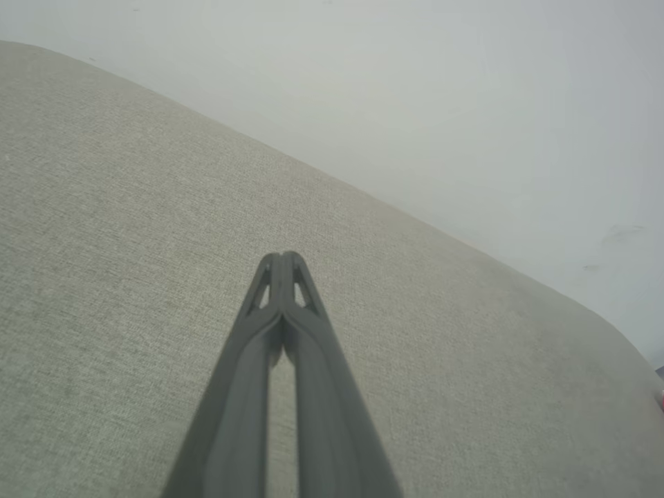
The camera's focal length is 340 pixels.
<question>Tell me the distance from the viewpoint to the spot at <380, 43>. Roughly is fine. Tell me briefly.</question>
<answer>Roughly 551 millimeters.</answer>
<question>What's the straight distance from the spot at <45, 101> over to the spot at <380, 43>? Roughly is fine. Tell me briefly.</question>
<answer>I'd say 484 millimeters.</answer>
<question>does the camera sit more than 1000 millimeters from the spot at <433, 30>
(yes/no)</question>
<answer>No</answer>
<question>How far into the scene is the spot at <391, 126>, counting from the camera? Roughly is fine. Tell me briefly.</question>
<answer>It's 633 millimeters away.</answer>
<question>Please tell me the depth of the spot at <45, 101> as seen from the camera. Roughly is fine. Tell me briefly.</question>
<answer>It's roughly 283 millimeters from the lens.</answer>
